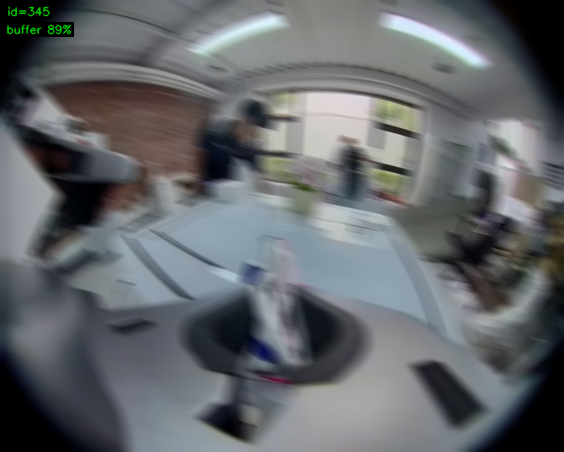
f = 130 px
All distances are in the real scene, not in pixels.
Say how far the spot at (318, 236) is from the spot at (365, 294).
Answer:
18 centimeters
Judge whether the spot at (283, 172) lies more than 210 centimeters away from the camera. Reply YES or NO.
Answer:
YES
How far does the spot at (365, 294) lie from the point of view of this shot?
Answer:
18 centimeters
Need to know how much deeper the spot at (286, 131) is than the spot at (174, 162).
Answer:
54 centimeters
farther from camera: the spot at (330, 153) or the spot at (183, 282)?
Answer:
the spot at (330, 153)
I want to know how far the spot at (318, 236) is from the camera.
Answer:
33 centimeters
